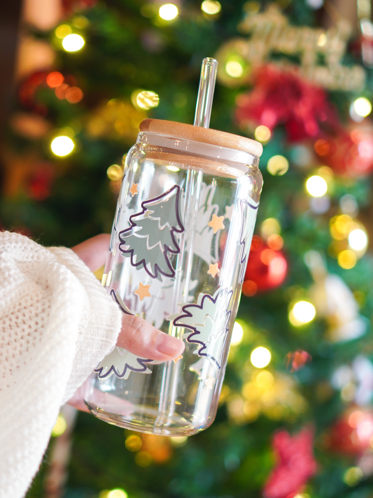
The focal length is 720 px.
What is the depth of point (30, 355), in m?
0.310
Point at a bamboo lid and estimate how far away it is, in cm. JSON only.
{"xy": [202, 135], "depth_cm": 33.6}
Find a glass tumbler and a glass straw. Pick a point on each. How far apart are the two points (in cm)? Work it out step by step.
Glass tumbler: pixel (176, 273), depth ≈ 36.3 cm
Glass straw: pixel (206, 92), depth ≈ 35.9 cm
Offset in the image plane ≈ 9.1 cm
Depth offset = 36.3 - 35.9 = 0.4 cm
Total distance = √(offset in the image plane² + depth offset²) = √(9.1² + 0.4²) = 9.1 cm
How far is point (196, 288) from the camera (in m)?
0.360
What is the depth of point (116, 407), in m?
0.362
